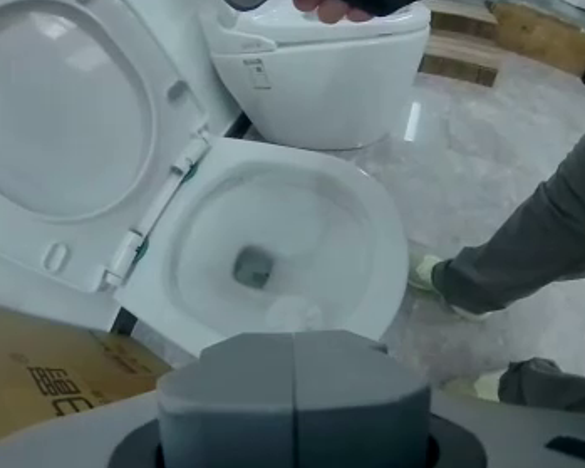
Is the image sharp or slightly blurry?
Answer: Slightly blurry
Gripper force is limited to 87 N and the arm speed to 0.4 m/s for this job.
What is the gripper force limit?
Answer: The gripper force limit is 87 N.
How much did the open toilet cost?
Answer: I can't tell the toilet's price from the photo.
At what distance from the camera does the spot at 265,20 appear?
Answer: 55.3 centimetres
Quick one: depth of the spot at 305,185?
Answer: 43.7 centimetres
closer one? the spot at 282,435 / the spot at 158,98
Answer: the spot at 282,435
Checking: how far is the bowl located at 334,220 from my camera right now?
Answer: 43.6 centimetres
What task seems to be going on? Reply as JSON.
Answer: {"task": "working at an open toilet with a gripper, possibly cleaning or handling it"}
